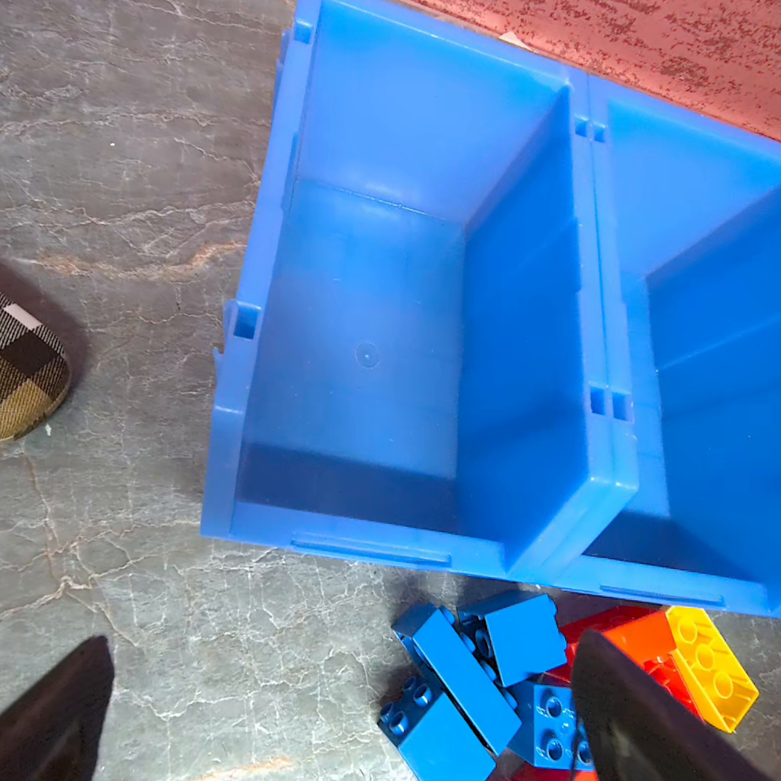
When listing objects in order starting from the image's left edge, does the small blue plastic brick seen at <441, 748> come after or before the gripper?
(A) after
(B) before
(A)

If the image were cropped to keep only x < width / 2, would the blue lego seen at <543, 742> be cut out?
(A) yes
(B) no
(A)

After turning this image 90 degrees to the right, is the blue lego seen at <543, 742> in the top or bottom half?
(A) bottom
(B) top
(A)

